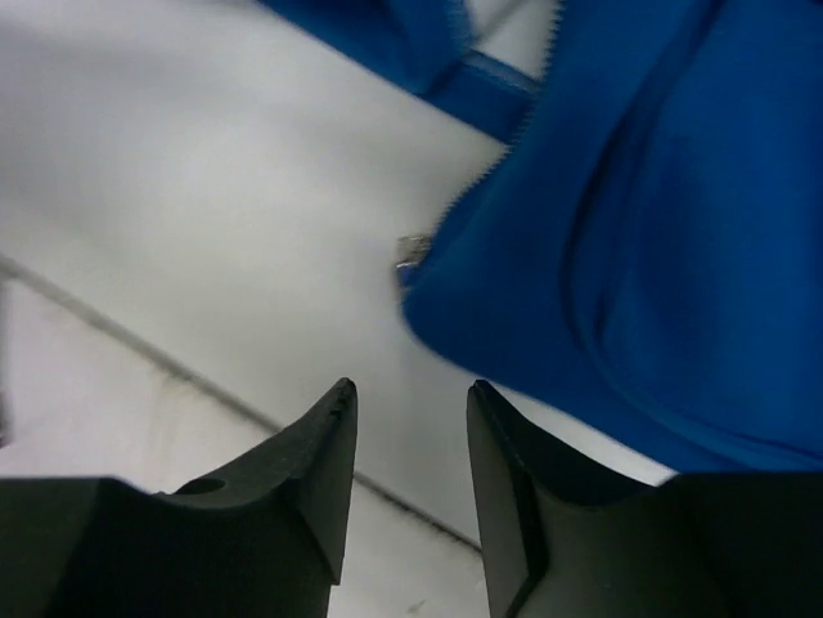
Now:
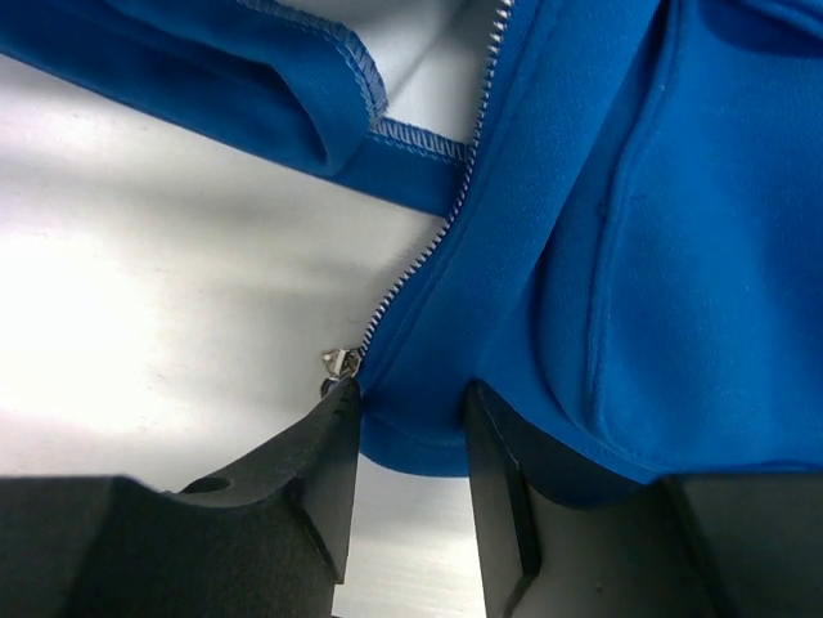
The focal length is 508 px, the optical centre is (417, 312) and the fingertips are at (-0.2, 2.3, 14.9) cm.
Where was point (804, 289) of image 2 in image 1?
out of view
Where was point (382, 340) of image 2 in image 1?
[441, 240]
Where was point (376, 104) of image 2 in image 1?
[461, 35]
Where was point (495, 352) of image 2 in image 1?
[529, 265]
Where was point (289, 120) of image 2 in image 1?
[393, 44]
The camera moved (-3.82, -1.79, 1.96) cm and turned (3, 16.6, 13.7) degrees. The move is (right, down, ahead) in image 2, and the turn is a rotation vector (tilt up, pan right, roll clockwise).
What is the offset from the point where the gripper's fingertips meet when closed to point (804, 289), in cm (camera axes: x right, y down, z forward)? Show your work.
Match in image 1: out of view, so can't triangulate
Depth by eye ≈ 13.2 cm
Right of the camera = (x − centre x) × depth / focal length = (804 − 417) × 13.2 / 508 = 10.1 cm
Down from the camera = (y − centre y) × depth / focal length = (289 − 312) × 13.2 / 508 = -0.6 cm
Offset = (right, down, depth) − fingertips = (10.1, -0.6, 13.2) − (-0.2, 2.3, 14.9) = (10.3, -2.9, -1.7) cm
Between the fingers? no
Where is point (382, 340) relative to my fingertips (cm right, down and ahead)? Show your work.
Match in image 1: (441, 240)
Lens distortion: small
Without the rotation = (441, 240) rotated by (-3, -16.6, -13.7) degrees = (278, 279)
Parallax in x = 278 − 382 = -104 px
Pixels from centre = 278 − 417 = -139 px
Depth = (focal length × move right − pixels from centre × move ahead) / parallax = (508 × (-3.82) − (-139) × 1.96) / (-104) = (-1940.56 − (-272.44)) / (-104) = -1668.12 / (-104) = 16.0 cm
Right of the camera = (x − centre x) × depth / focal length = (382 − 417) × 16.0 / 508 = -1.1 cm
Down from the camera = (y − centre y) × depth / focal length = (340 − 312) × 16.0 / 508 = 0.9 cm
Offset = (right, down, depth) − fingertips = (-1.1, 0.9, 16.0) − (-0.2, 2.3, 14.9) = (-0.9, -1.4, 1.1) cm
Between the fingers? no
